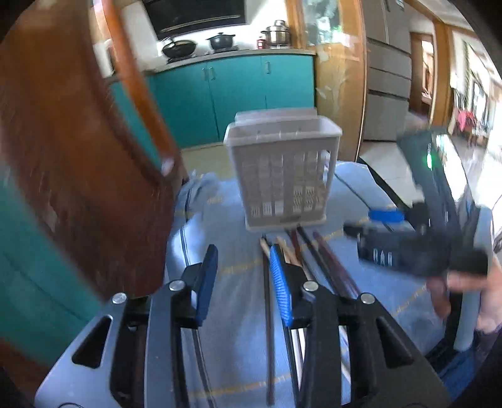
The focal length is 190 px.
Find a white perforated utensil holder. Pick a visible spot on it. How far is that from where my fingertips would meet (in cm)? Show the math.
Where the fingertips would meet: pixel (242, 253), depth ~ 13.1 cm
White perforated utensil holder: pixel (285, 162), depth ~ 23.5 cm
Forward = object depth - fingertip depth = 23.5 - 13.1 = 10.4 cm
Right of the fingertips ~ 5.3 cm
Down from the fingertips ~ -8.6 cm
Total distance = sqrt(forward**2 + right**2 + down**2) = sqrt(10.4**2 + 5.3**2 + (-8.6)**2) = 14.5 cm
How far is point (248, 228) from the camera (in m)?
0.317
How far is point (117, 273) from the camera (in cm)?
13.7
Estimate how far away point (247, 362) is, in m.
0.161
